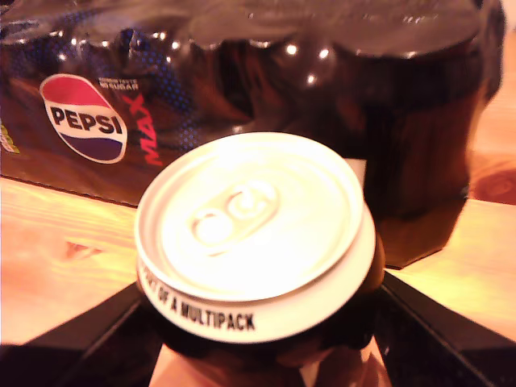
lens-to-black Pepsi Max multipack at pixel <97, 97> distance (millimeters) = 195
